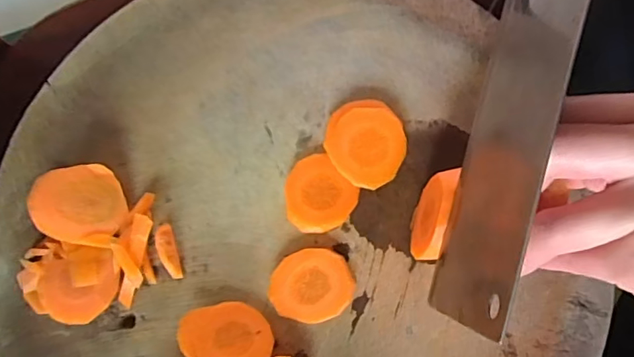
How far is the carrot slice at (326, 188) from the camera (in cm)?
28.1
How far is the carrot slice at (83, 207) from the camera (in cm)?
26.5
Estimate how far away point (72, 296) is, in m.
0.261
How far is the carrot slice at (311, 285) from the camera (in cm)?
27.1
